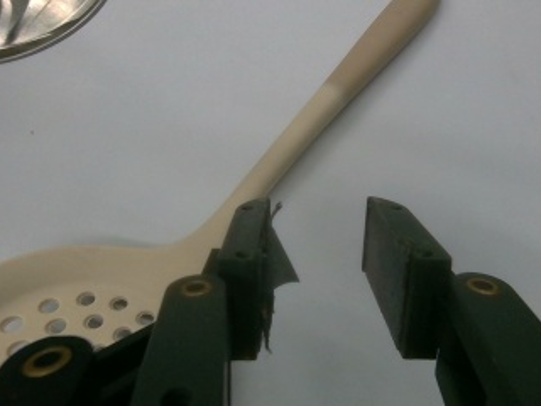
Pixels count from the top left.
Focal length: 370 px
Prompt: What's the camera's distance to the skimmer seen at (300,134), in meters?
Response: Roughly 0.187 meters from the viewpoint.

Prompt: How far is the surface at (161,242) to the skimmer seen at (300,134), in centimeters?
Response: Around 8.8 centimeters, point to point.

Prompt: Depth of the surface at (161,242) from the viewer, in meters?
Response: It's roughly 0.183 meters from the lens.

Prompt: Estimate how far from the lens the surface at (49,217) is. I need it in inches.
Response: About 7.7 inches.

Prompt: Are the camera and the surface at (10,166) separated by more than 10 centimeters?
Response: Yes

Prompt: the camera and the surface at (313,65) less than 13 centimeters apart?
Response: No

